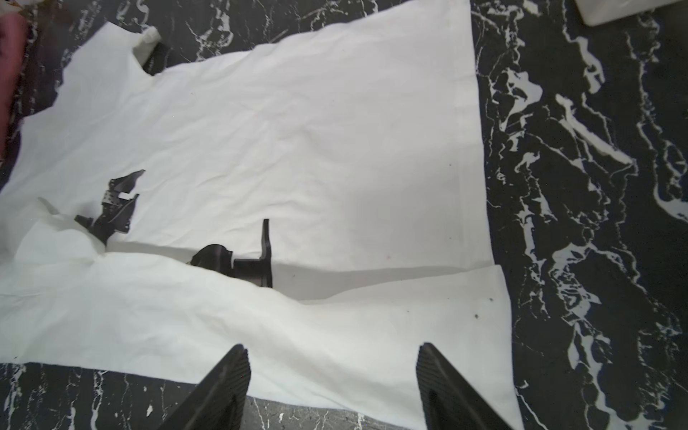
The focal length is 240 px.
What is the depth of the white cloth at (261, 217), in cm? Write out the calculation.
Physical size ≈ 36.3 cm
Edge pixels: (261, 45), (261, 397)
Apparent size = 397 - 45 = 352 px
Distance = focal length × physical size / apparent size = 240 × 36.3 / 352 = 24.8 cm
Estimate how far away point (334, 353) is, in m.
0.216
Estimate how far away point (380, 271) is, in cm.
21.8
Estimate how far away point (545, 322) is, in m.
0.184
